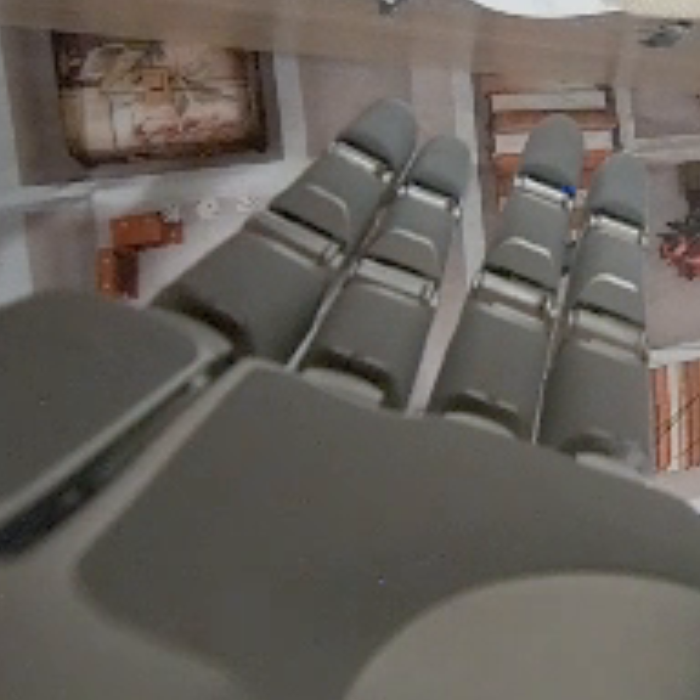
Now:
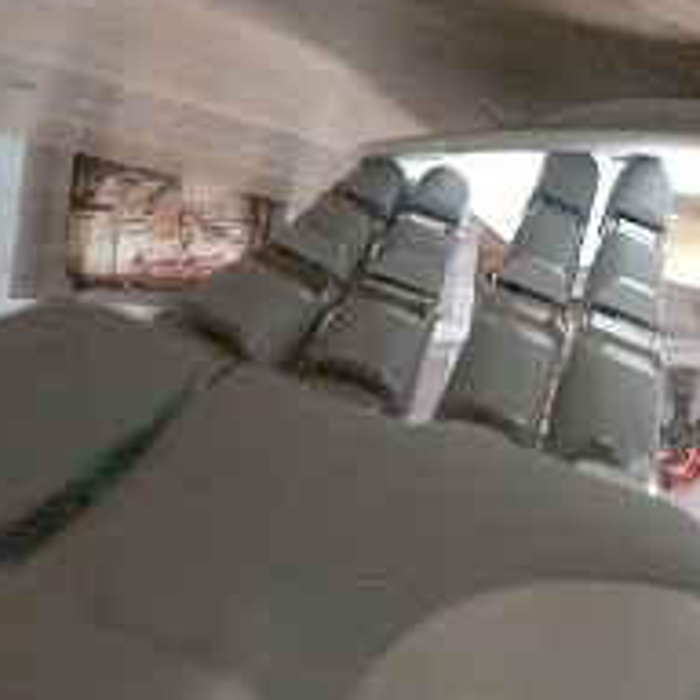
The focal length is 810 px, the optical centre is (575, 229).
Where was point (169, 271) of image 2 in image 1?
[170, 137]
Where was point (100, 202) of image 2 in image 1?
[87, 78]
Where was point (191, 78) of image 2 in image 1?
out of view
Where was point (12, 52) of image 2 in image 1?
out of view
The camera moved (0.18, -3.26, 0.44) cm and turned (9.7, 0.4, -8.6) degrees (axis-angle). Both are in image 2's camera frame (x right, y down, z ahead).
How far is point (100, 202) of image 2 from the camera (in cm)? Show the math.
In image 1: (87, 78)
Lens distortion: small, but non-square pixels can throw off triangulation
Depth by eye: about 58.0 cm
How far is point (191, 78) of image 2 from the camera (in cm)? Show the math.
In image 1: out of view, so can't triangulate
Depth by eye: about 24.5 cm
